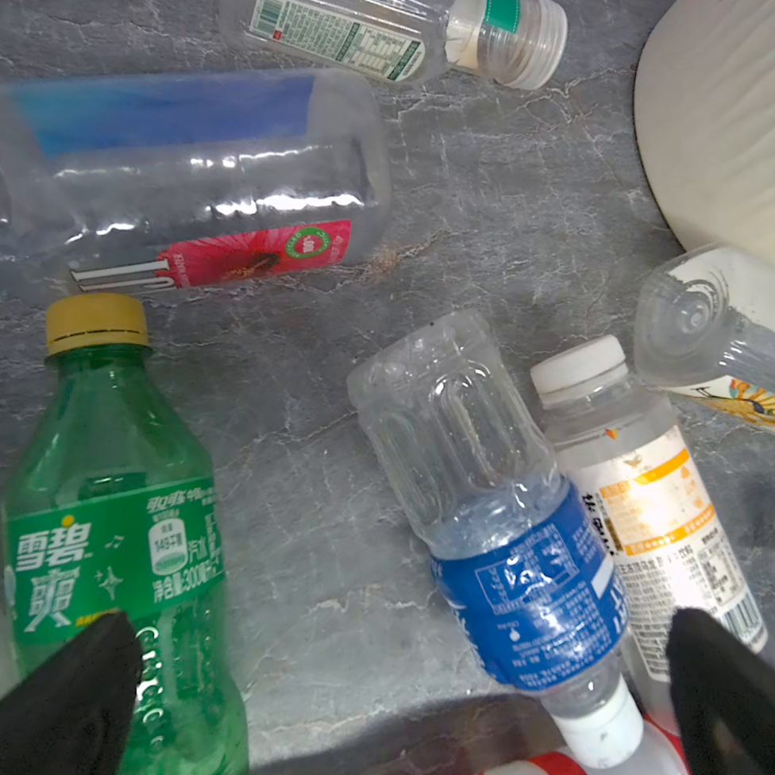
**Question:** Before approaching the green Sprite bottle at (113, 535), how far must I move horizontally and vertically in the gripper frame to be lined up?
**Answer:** Left by 3.0 in / down by 1.0 in

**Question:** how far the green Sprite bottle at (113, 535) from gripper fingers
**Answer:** 3.7 in

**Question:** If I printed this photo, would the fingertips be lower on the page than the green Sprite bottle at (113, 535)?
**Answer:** Yes

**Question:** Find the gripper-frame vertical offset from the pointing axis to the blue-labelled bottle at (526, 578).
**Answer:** Down by 2.4 in

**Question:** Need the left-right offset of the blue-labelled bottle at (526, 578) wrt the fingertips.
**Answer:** Right by 1.9 in

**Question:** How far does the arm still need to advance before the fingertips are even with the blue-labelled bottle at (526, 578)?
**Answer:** 2.6 in

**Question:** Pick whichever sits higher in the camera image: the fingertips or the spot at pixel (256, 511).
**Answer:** The spot at pixel (256, 511)

